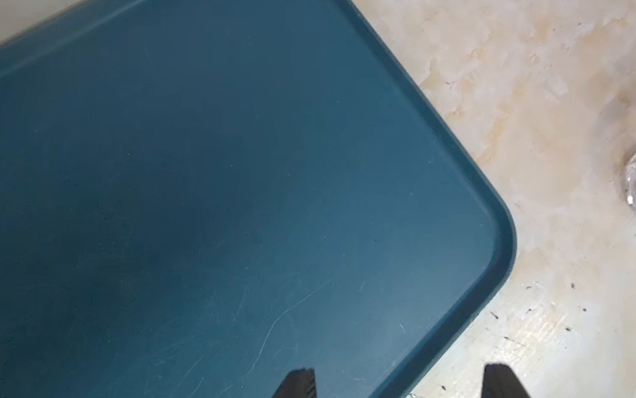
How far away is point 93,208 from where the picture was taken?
0.26m

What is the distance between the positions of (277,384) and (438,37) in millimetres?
226

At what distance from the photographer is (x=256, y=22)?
0.28 m

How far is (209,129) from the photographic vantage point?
264mm

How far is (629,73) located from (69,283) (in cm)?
38.7

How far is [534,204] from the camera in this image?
27.5 cm

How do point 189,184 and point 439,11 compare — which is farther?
point 439,11

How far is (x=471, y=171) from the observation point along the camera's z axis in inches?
10.39

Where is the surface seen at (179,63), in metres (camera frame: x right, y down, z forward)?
(-0.079, -0.076, 0.269)

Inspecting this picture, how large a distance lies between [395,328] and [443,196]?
79 mm

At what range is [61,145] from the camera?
259 millimetres

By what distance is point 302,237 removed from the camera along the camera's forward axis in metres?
0.26

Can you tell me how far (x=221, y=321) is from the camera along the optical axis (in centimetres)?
25.1

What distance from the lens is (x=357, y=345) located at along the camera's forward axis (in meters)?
0.25

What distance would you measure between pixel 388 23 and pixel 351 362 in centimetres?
20.2

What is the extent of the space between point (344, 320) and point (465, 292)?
0.07 m

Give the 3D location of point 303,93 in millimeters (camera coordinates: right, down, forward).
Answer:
(-7, -62, 271)

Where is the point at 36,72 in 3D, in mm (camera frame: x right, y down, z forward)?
(-151, -67, 264)

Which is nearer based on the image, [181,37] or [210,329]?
[210,329]

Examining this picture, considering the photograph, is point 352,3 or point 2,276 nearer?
point 2,276

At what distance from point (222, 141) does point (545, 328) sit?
226 millimetres
